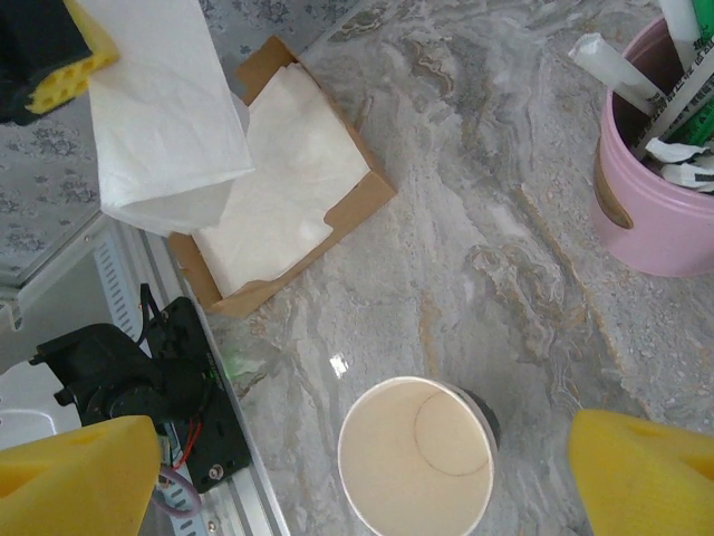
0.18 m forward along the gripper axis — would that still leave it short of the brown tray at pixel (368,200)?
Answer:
yes
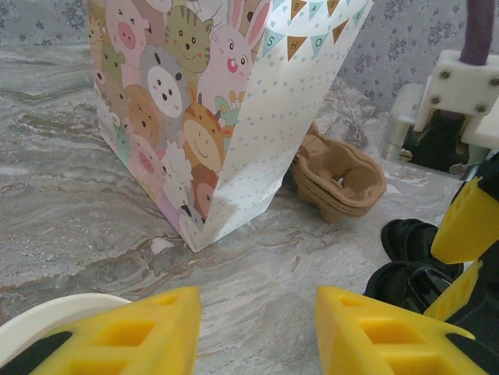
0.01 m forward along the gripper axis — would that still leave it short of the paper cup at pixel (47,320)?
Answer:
yes
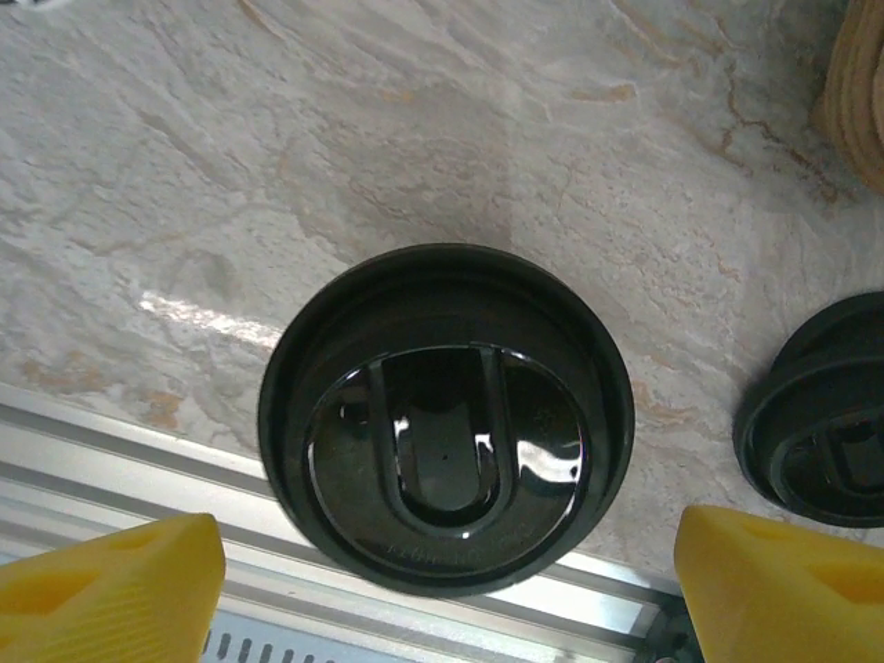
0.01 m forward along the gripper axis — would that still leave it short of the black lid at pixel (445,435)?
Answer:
yes
